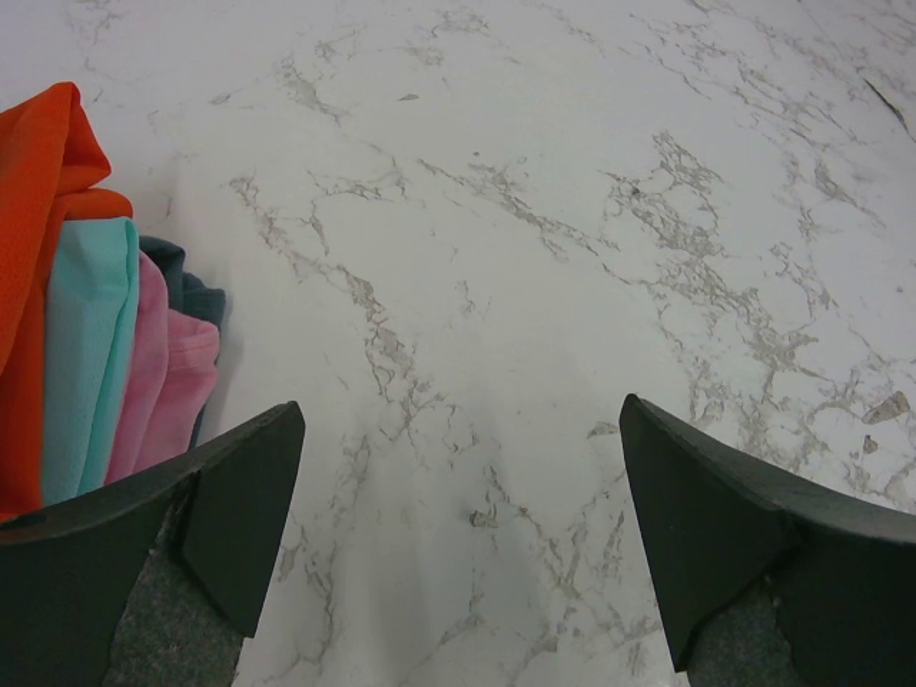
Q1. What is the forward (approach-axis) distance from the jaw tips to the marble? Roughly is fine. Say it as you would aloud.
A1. Fifteen centimetres.

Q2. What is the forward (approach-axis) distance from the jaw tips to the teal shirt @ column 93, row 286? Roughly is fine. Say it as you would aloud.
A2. Five centimetres.

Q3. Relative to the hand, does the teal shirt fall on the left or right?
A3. Left.

